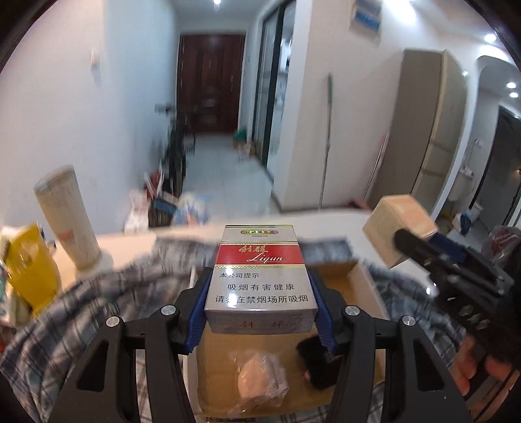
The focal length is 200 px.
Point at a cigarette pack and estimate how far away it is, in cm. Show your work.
Position in the image: (260, 277)
Edges: (211, 279), (309, 279)
Apparent span = 309 - 211 = 98 px
True span ≈ 5.4 cm
Distance from the camera = focal length · true span / apparent span = 200 · 5.4 / 98 = 11.0 cm
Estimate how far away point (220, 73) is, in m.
2.92
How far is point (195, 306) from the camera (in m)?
0.08
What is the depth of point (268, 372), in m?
0.15
